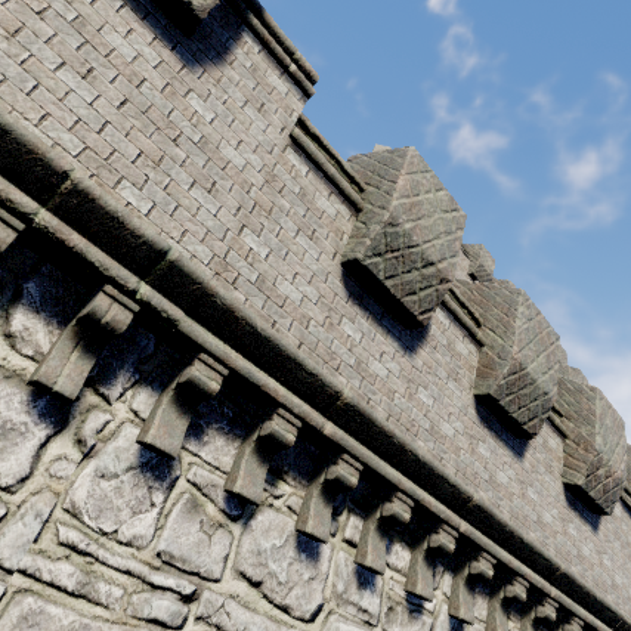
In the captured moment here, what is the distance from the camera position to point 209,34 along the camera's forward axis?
14.3ft

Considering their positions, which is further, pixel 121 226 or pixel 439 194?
pixel 439 194

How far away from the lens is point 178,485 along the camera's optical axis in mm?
4145

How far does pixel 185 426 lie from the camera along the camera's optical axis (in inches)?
162

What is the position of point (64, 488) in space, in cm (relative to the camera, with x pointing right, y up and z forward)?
(-189, -128, 350)

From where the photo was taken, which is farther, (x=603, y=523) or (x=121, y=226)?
(x=603, y=523)

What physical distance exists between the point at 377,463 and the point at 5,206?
4.32 m

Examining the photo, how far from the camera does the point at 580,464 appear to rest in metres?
8.47

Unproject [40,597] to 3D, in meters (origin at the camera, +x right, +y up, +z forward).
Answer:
(-1.94, -1.97, 3.31)

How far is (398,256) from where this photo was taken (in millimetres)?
5407

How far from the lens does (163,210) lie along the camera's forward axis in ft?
12.4

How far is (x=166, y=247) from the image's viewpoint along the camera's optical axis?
369 centimetres

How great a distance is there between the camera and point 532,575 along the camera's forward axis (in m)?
7.42

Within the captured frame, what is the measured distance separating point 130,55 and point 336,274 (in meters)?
2.90

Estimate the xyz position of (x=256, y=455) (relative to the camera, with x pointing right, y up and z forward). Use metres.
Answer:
(-0.59, -1.33, 4.61)

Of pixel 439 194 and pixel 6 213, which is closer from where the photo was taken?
pixel 6 213

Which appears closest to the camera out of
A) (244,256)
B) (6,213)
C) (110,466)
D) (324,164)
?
(6,213)

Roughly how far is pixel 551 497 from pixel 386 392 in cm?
441

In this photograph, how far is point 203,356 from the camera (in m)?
4.04

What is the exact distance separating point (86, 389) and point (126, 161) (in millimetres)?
1839

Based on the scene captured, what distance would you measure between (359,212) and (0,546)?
4.60 meters

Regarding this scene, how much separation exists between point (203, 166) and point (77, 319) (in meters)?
1.72

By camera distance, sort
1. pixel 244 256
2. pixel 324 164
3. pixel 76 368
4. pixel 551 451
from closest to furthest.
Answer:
pixel 76 368
pixel 244 256
pixel 324 164
pixel 551 451
